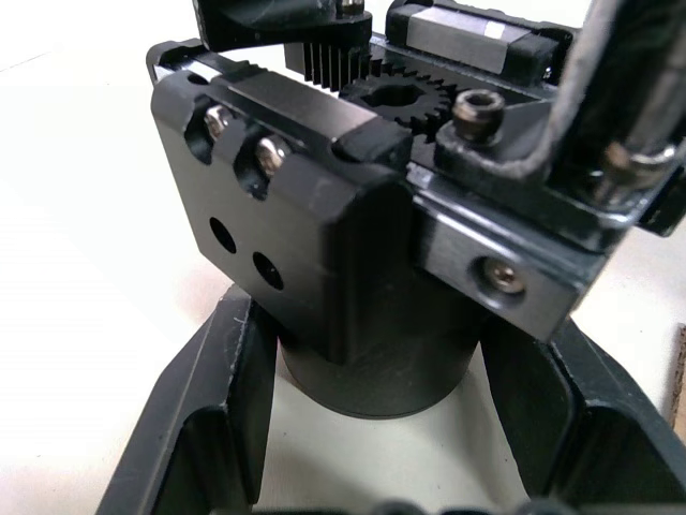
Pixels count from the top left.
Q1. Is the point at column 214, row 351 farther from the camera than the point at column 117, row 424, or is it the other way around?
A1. point at column 117, row 424

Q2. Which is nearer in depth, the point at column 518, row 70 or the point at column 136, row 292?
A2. point at column 518, row 70

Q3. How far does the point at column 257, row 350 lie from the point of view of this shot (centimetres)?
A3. 6.9

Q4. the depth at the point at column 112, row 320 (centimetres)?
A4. 10.6

